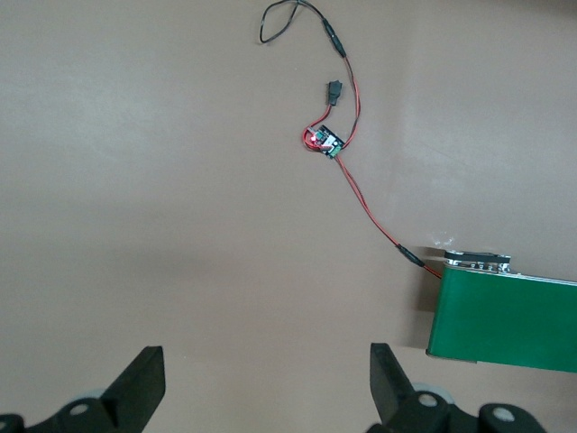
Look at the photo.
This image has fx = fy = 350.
Along the viewing direction, how far away is the point at column 167, row 57?
22.6 inches
Along the viewing direction, how far away is the point at column 132, row 304?
24.8 inches
Along the viewing direction, how far away is the point at column 505, row 23?
22.3 inches
Along the viewing direction, how far away is the point at column 476, row 247?
24.4 inches
Along the viewing direction, how far away is the point at column 554, row 300?
22.0 inches
Along the viewing direction, how far away is the point at column 22, row 182?
23.6 inches
How far is the point at column 73, row 189 from me, looking through this camera?
23.7 inches
What's the as-the-crow-flies distance from the point at column 554, row 300 to the point at column 73, row 189?
32.5 inches
